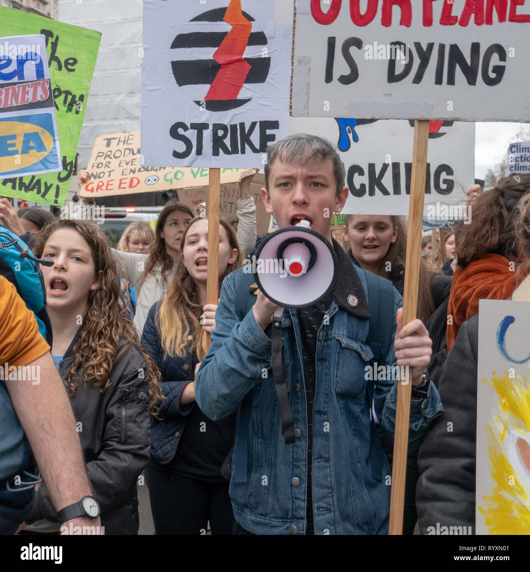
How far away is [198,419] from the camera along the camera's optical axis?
289 centimetres

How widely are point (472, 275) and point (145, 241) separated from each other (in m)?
4.11

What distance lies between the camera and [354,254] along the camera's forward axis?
146 inches

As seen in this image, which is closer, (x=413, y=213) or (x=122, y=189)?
(x=413, y=213)

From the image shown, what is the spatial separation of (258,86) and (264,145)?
25 centimetres

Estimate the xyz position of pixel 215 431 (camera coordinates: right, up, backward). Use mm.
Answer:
(-228, -678, -2867)

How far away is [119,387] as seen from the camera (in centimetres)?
239

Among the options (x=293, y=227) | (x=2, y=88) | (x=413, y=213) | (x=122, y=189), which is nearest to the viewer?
(x=293, y=227)

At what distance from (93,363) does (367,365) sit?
3.61 ft

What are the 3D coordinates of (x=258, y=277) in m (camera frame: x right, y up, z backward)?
(-0.02, 0.02, -1.67)

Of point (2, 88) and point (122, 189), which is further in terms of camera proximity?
point (122, 189)

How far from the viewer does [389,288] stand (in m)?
2.02

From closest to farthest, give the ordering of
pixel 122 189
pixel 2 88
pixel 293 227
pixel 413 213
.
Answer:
1. pixel 293 227
2. pixel 413 213
3. pixel 2 88
4. pixel 122 189

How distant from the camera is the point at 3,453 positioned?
1.42 meters

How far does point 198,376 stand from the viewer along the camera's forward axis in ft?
6.36

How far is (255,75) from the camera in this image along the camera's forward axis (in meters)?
2.69

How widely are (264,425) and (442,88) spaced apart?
48.6 inches

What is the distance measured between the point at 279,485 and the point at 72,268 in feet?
4.52

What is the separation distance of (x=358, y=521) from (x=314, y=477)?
184 mm

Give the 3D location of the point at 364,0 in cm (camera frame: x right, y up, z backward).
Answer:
(33, 94, -203)

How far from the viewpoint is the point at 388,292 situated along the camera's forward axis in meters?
2.00

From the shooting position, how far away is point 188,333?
303 cm

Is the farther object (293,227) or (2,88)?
(2,88)
